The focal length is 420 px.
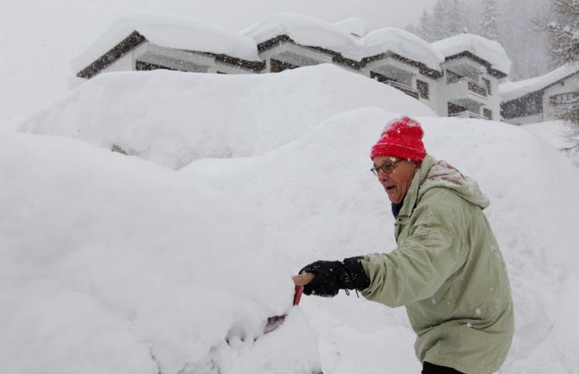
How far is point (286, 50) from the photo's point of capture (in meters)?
18.5

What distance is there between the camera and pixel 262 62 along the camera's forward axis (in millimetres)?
19031

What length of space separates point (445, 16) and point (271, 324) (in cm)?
5481

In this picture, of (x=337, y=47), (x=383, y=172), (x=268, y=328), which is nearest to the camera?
(x=268, y=328)

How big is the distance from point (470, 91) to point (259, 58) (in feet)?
43.3

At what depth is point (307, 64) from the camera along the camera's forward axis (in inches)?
814

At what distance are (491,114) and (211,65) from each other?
20.5m

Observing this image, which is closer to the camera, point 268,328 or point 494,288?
point 268,328

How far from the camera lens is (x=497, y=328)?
1.88 metres

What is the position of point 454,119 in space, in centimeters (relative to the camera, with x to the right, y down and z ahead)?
(235, -96, 604)

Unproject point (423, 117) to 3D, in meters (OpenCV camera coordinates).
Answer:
(2.03, -1.04, 6.39)

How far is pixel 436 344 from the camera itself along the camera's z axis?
1.94m

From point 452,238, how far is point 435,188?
247 mm

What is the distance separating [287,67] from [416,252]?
19.0 m

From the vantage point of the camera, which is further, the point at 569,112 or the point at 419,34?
the point at 419,34

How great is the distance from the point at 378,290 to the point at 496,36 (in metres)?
54.4

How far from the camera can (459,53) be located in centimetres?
2509

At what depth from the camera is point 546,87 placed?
39.5 meters

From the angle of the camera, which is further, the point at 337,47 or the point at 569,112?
the point at 337,47

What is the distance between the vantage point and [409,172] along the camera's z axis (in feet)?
6.89

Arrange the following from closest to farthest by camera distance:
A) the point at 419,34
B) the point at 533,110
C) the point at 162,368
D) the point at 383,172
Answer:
1. the point at 162,368
2. the point at 383,172
3. the point at 533,110
4. the point at 419,34

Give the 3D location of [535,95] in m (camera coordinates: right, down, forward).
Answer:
(23.89, -8.90, 41.16)

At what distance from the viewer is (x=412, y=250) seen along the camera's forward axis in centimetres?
164
